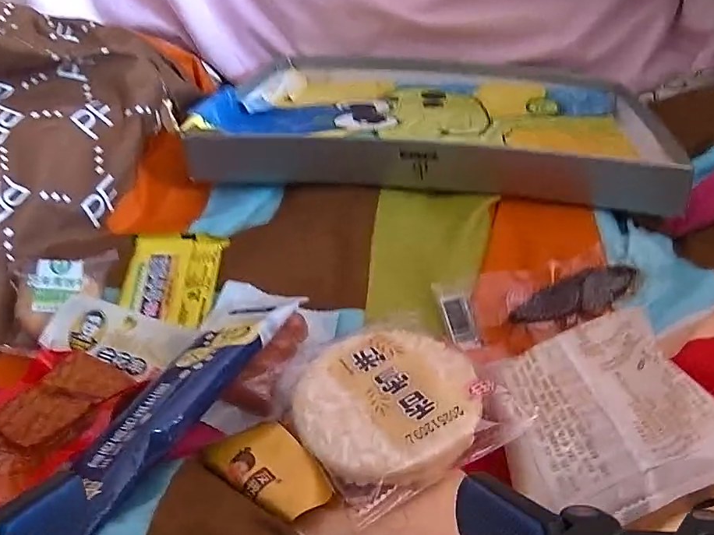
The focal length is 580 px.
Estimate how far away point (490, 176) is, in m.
0.33
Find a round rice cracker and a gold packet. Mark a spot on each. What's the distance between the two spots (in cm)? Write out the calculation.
Round rice cracker: at (387, 409), depth ≈ 20.7 cm
Gold packet: at (270, 473), depth ≈ 20.6 cm
Difference in the image plane ≈ 4.8 cm
Depth difference = 20.7 - 20.6 = 0.1 cm
Straight-line distance = sqrt(difference in the image plane^2 + depth difference^2) = sqrt(4.8^2 + 0.1^2) = 4.8 cm
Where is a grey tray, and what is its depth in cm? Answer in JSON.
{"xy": [430, 163], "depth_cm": 33.5}
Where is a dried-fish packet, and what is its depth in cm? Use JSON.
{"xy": [555, 292], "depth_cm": 28.2}
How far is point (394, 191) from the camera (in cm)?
35.9
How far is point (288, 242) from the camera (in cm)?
34.3
